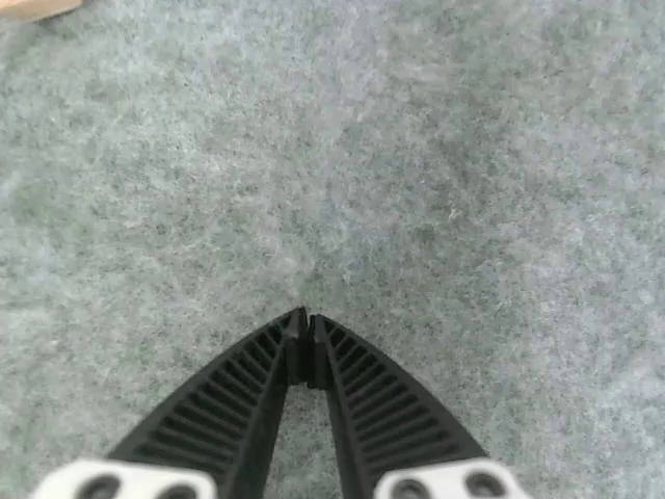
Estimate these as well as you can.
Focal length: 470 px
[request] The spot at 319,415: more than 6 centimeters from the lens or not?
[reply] yes
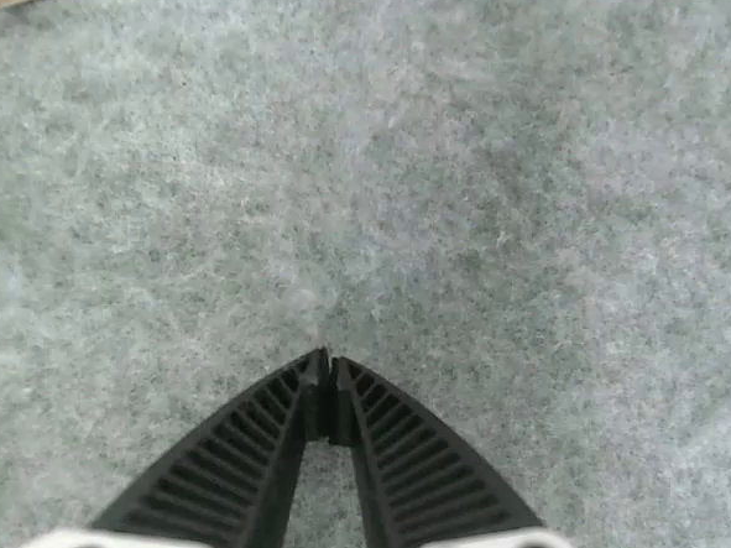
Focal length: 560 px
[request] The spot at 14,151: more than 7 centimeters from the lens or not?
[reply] yes
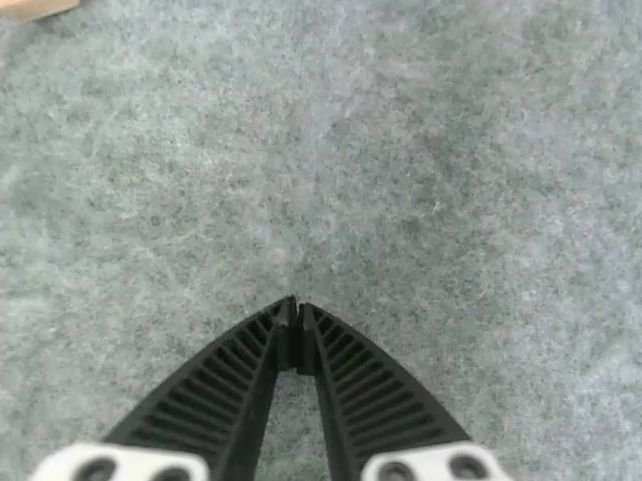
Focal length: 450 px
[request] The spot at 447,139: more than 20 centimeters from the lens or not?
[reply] no
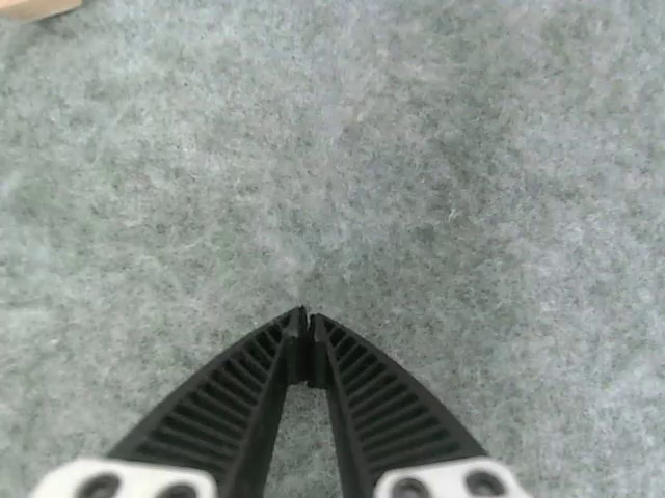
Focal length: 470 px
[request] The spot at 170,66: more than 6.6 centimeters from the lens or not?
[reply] yes
